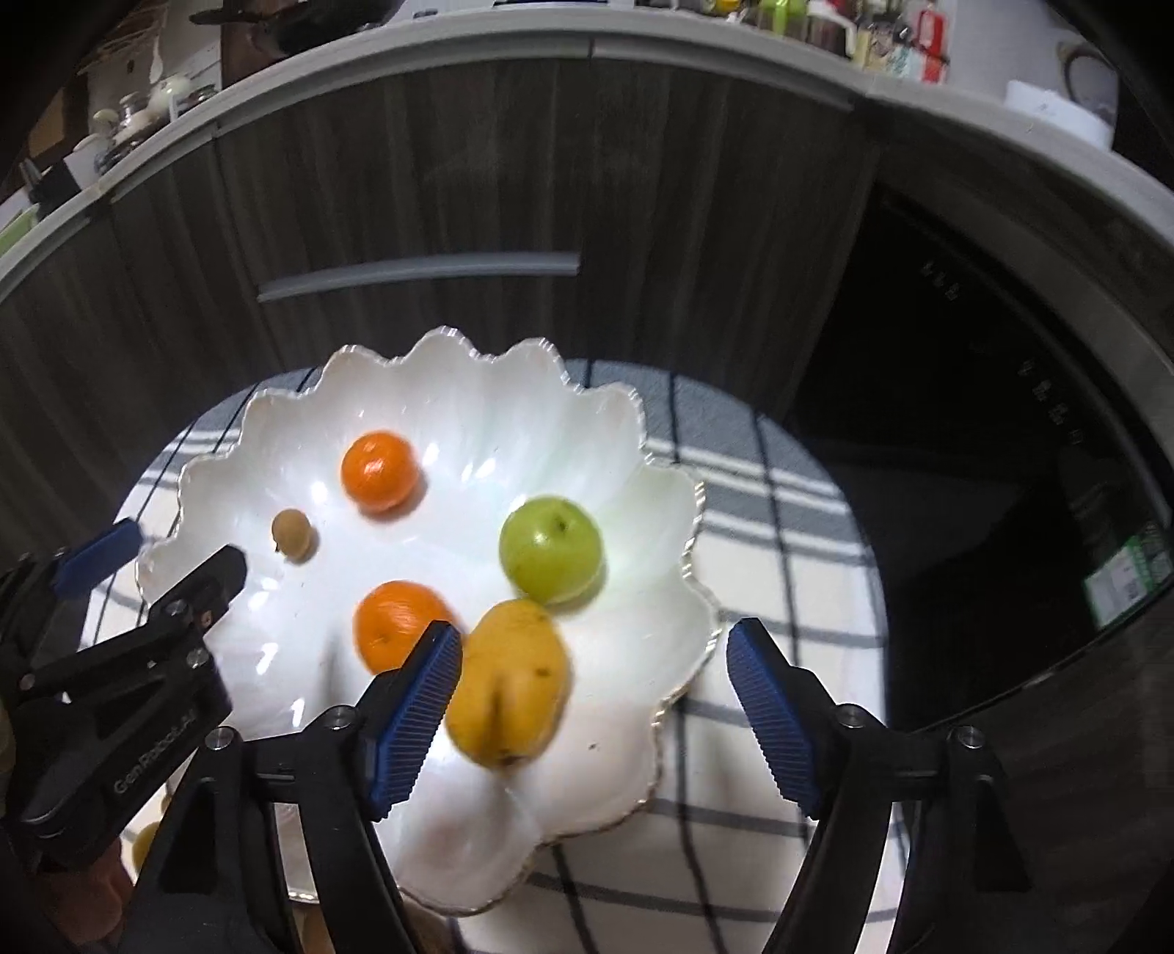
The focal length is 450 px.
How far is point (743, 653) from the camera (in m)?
0.101
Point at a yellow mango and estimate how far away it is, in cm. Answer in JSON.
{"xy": [511, 693], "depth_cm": 15.7}
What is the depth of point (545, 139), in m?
0.451
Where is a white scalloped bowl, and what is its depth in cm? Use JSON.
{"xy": [499, 432], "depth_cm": 25.7}
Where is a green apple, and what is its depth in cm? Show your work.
Pixel: (548, 548)
Edges: (513, 512), (589, 588)
Span in the image = √((589 − 513)² + (588 − 512)²) = 107 px
Real span ≈ 4.7 cm
Depth = focal length × real span / span in the image = 450 × 4.7 / 107 = 19.8 cm
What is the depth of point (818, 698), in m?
0.077
